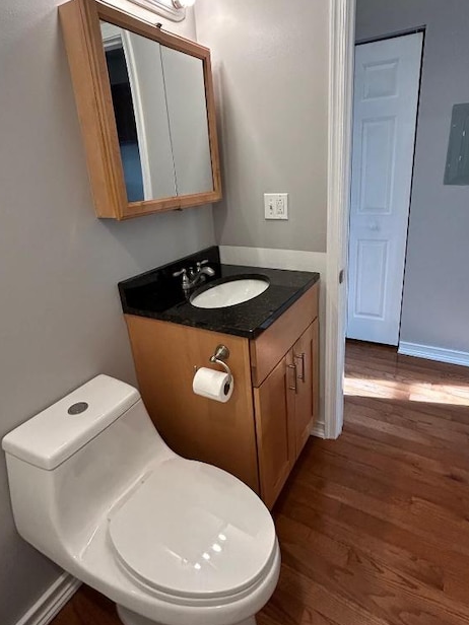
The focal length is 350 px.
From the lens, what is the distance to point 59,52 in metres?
0.97

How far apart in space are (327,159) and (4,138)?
1045 millimetres

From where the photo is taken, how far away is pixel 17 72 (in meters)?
0.90

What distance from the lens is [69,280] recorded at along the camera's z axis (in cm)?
113

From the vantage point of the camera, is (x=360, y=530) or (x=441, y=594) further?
(x=360, y=530)

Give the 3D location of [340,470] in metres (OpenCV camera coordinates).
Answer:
(0.49, 0.71, 1.66)

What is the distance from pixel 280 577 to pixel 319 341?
88 centimetres

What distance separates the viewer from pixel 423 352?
242 centimetres

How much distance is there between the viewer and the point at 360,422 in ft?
6.30

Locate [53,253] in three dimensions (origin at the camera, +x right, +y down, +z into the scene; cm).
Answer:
(-54, -18, 107)

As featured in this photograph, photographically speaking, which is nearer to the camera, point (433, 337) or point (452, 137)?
point (452, 137)

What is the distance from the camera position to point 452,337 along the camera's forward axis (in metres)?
2.29

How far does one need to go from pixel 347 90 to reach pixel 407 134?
3.43ft

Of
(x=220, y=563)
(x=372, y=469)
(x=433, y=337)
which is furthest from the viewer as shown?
(x=433, y=337)

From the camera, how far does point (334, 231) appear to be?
1407 millimetres

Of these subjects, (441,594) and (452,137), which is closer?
(441,594)

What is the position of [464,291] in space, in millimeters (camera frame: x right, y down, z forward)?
(1435, -139, 2146)

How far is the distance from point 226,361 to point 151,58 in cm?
104

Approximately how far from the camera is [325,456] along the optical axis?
174 centimetres

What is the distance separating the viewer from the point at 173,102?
126 cm

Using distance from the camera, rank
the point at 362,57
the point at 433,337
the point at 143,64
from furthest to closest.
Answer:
the point at 433,337
the point at 362,57
the point at 143,64

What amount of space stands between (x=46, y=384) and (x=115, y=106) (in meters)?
0.87

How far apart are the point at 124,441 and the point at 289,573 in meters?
0.74
